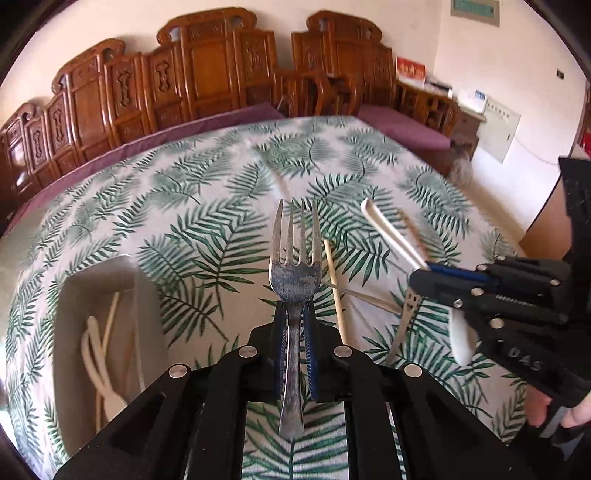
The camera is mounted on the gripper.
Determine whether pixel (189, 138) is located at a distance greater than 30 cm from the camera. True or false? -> true
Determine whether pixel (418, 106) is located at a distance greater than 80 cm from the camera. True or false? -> true
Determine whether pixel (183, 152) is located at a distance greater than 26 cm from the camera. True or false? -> true
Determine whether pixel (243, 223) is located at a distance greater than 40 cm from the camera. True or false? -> false
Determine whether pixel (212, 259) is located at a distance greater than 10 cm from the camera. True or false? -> true
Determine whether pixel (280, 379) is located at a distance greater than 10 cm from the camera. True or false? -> false
